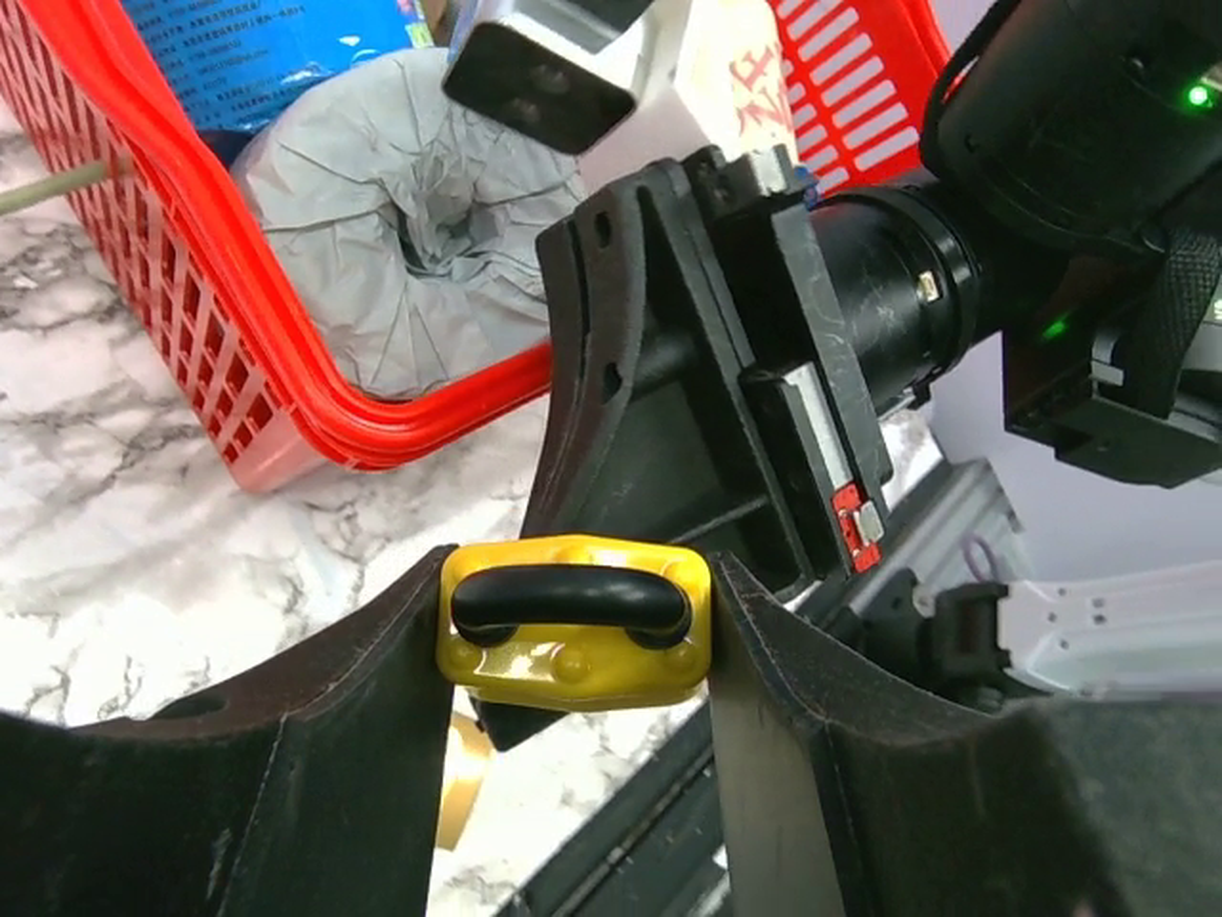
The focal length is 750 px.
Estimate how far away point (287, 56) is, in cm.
21.8
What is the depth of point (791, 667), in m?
0.09
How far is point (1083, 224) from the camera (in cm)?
17.5
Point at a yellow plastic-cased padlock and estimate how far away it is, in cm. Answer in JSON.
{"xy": [554, 667], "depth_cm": 12.1}
